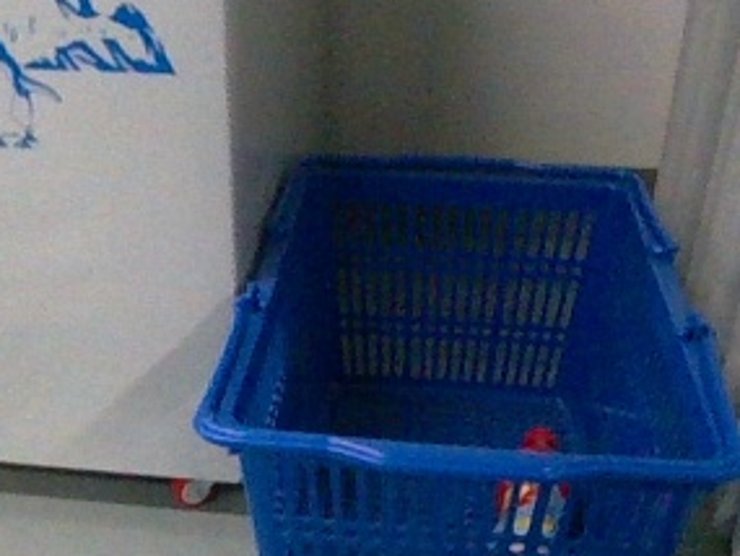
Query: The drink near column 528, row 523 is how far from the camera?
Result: 27.1 inches
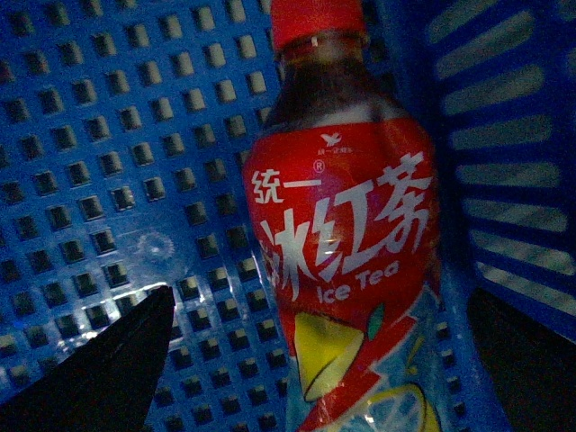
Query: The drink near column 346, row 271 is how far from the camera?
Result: 4.0 inches
